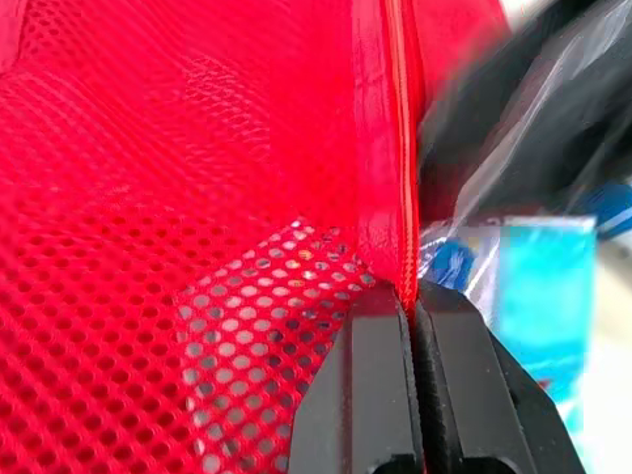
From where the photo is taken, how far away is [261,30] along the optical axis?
15.0cm

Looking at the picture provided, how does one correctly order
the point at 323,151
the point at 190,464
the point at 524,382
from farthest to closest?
the point at 323,151 → the point at 190,464 → the point at 524,382

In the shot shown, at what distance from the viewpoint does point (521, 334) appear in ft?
0.408

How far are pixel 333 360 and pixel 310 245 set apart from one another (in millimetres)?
45

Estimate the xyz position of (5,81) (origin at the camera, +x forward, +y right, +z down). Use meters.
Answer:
(0.140, -0.080, -0.040)

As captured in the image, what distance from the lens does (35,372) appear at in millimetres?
99

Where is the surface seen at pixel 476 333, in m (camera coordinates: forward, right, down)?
(0.069, 0.022, 0.013)

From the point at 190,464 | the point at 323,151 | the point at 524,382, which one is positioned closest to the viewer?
the point at 524,382

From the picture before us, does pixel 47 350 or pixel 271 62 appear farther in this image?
pixel 271 62

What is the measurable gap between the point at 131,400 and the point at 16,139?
0.074 m

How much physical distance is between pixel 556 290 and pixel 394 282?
63 millimetres

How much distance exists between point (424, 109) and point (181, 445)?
8.1cm

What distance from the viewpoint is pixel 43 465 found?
0.090 m

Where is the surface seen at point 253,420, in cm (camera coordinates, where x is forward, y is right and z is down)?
(9.5, -1.1, 3.4)

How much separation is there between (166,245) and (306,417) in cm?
6.5

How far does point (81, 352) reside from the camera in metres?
0.102

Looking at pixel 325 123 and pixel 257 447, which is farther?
pixel 325 123

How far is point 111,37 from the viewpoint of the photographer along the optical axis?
0.152 m

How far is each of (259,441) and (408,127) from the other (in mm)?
64

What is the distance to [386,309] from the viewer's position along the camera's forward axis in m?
0.079

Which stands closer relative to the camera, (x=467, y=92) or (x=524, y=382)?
(x=524, y=382)

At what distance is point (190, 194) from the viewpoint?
0.400 feet

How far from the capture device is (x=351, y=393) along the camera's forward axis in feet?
0.212
